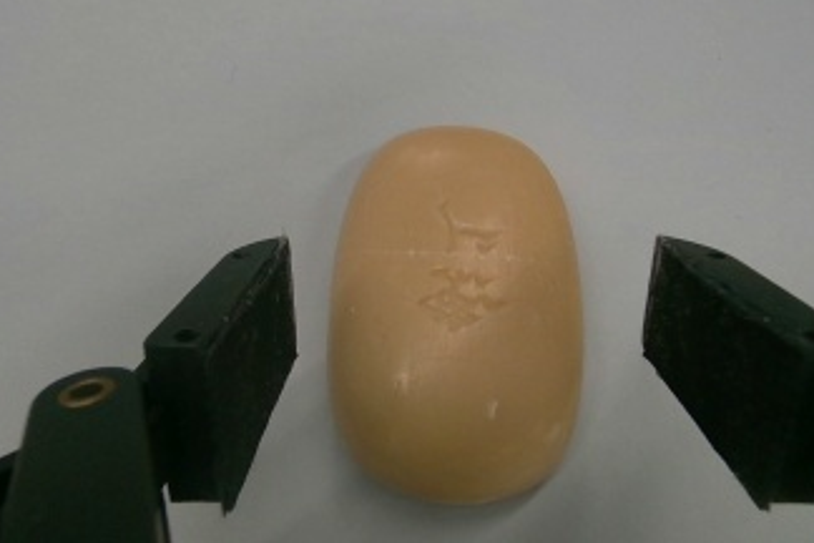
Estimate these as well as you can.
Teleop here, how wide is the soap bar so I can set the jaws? about 5.4cm
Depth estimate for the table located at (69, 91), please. about 17.2cm
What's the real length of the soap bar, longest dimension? about 8.8cm
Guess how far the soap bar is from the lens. about 11.2cm
